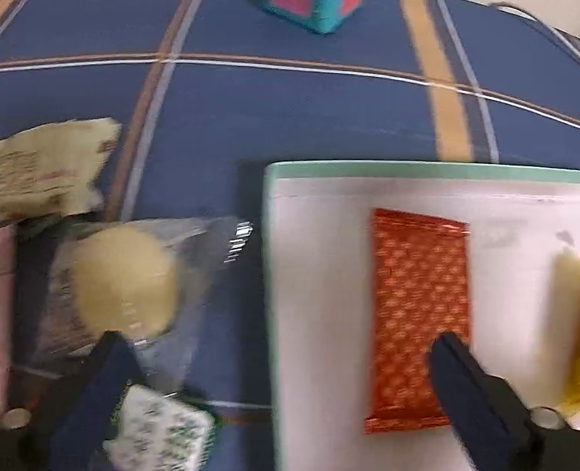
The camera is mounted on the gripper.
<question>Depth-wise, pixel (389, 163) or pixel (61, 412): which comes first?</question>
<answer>pixel (61, 412)</answer>
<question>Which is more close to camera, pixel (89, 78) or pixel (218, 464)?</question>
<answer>pixel (218, 464)</answer>
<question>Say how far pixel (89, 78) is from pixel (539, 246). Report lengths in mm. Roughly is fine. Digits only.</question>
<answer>342</answer>
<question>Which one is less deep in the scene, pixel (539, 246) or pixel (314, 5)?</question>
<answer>pixel (539, 246)</answer>
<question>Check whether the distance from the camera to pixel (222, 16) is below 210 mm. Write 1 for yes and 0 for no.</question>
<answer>0</answer>
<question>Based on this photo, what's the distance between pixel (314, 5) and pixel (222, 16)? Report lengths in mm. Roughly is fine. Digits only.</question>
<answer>80</answer>
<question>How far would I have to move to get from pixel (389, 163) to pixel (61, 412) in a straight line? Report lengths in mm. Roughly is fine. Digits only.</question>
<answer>193</answer>
